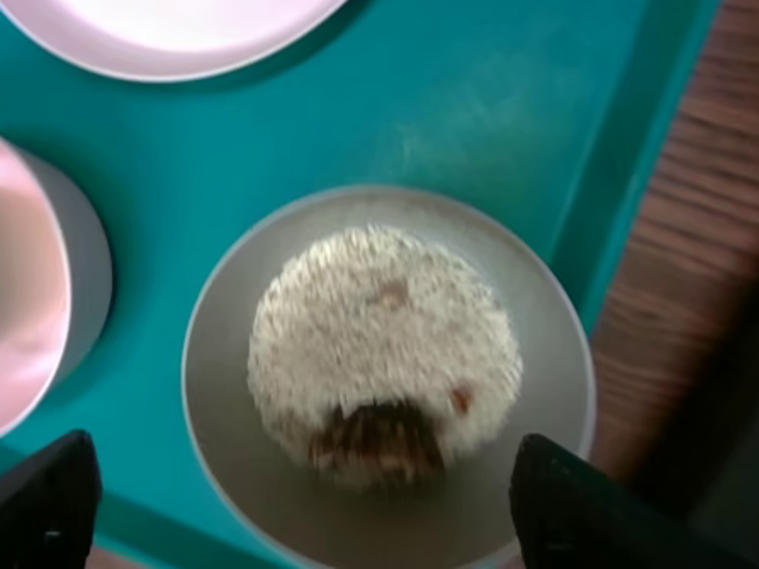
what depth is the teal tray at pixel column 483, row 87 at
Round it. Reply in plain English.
Maybe 19 cm.

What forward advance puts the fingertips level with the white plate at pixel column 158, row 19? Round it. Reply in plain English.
Something like 15 cm.

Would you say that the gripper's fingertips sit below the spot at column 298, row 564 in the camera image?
No.

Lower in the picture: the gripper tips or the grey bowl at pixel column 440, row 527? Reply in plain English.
In the picture, the grey bowl at pixel column 440, row 527 appears lower than the gripper tips.

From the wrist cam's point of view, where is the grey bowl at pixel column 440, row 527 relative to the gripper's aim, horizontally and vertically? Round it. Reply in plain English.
Needs 4 cm right and 7 cm down to point at the grey bowl.

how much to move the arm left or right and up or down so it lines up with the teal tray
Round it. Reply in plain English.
Move the gripper 6 cm right and 5 cm up.

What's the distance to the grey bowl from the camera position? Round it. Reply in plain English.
Roughly 17 cm.

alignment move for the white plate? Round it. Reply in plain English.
5 cm left and 7 cm up should do it.

